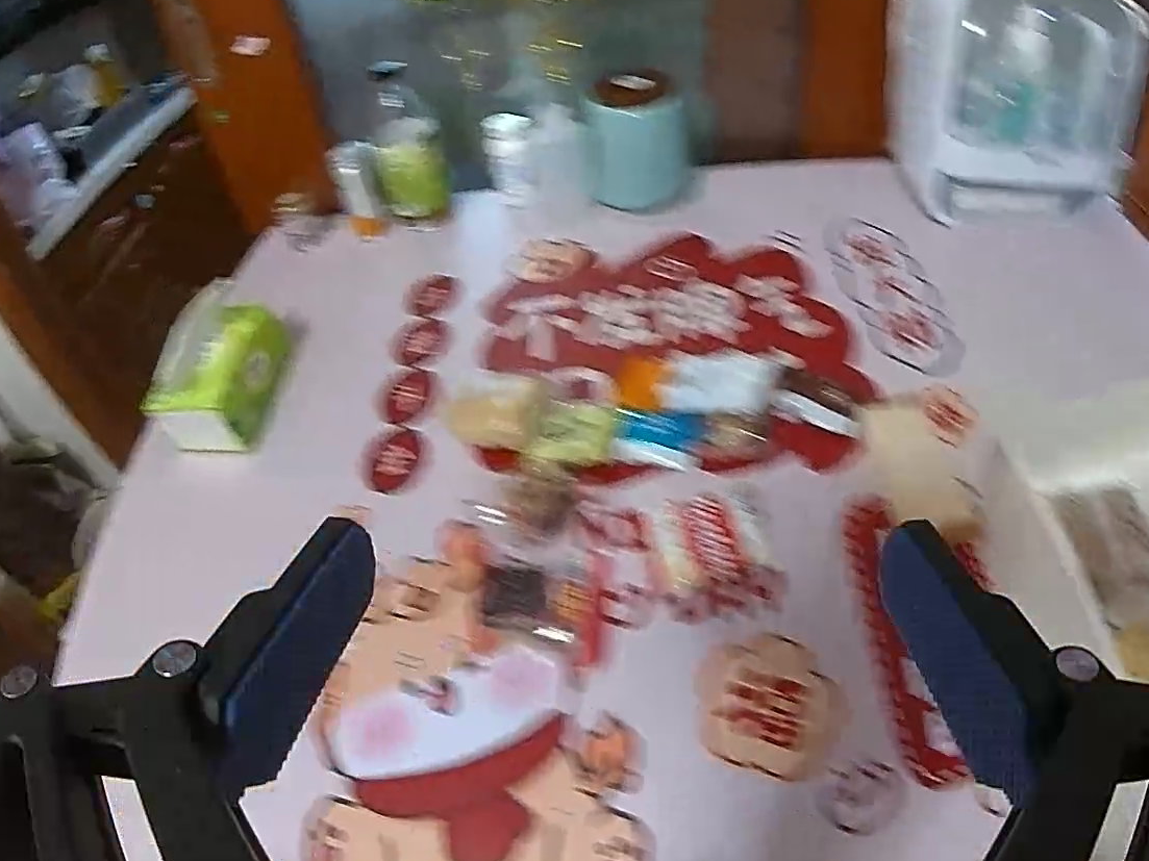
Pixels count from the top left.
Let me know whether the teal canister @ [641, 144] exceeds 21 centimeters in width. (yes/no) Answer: No
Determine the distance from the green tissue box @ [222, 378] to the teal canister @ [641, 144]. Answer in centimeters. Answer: 46.4 centimeters
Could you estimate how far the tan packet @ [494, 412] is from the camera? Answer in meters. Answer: 0.465 meters
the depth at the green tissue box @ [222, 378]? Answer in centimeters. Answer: 47.6 centimeters
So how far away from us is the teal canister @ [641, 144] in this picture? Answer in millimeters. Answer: 640 millimeters
